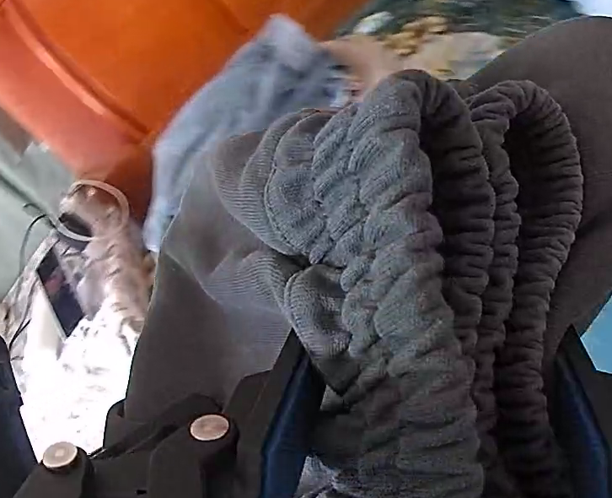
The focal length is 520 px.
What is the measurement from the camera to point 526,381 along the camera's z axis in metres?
0.096

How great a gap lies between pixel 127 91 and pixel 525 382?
928 millimetres

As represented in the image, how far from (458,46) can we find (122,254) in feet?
2.036

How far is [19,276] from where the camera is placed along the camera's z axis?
1.185 m

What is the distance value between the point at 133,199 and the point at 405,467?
0.995 m

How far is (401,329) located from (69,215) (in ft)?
3.028

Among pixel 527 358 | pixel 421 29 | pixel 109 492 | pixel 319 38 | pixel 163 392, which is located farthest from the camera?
pixel 319 38

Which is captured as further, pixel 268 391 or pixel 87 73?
pixel 87 73

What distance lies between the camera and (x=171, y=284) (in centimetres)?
17.9

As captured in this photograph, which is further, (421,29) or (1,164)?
(1,164)

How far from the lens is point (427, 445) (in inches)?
3.42

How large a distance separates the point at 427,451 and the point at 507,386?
0.078 feet

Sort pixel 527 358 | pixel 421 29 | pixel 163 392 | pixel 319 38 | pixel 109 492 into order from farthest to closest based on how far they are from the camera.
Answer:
pixel 319 38, pixel 421 29, pixel 163 392, pixel 527 358, pixel 109 492

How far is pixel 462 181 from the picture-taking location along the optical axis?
0.322 ft

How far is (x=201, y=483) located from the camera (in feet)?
0.231

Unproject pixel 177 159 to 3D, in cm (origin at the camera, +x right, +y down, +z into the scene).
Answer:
(-14.4, -9.4, 55.4)

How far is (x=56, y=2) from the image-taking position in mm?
745

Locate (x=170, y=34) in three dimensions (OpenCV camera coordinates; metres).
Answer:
(-0.259, -0.371, 0.855)

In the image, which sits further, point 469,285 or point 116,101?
point 116,101

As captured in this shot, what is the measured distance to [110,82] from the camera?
0.863 m

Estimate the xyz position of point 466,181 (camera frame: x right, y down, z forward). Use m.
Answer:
(0.031, -0.013, 0.098)

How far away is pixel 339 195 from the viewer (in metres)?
0.103

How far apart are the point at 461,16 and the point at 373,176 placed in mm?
772
